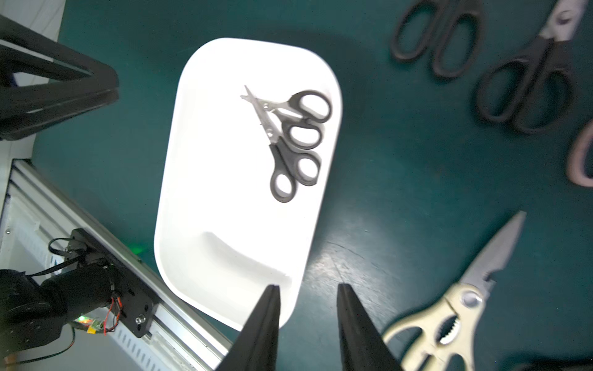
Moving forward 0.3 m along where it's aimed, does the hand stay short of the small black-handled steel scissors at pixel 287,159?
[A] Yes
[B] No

B

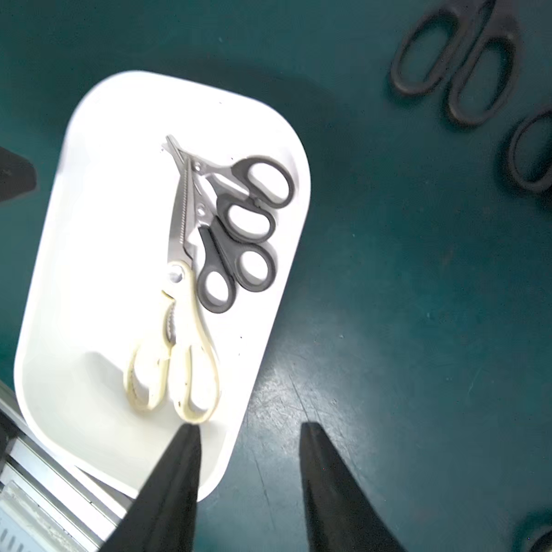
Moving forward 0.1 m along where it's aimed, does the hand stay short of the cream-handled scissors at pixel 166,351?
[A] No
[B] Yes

B

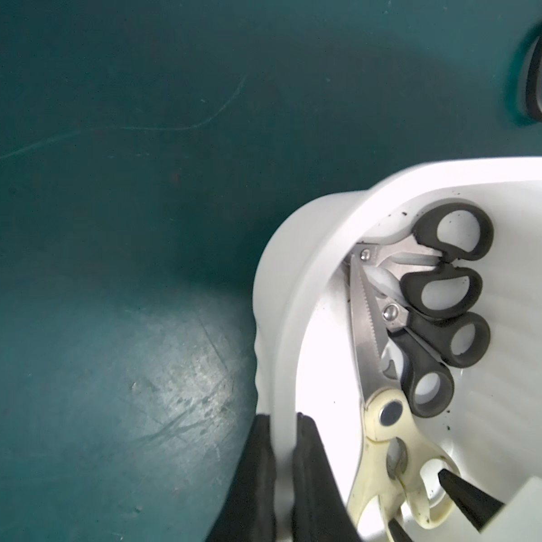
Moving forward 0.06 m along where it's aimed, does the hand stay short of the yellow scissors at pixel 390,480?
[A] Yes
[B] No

B

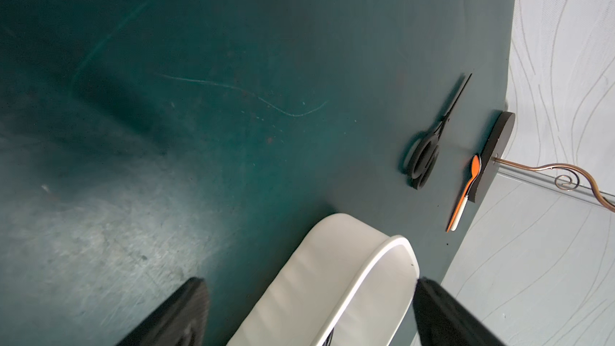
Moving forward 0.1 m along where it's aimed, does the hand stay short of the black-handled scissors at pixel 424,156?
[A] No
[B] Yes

B

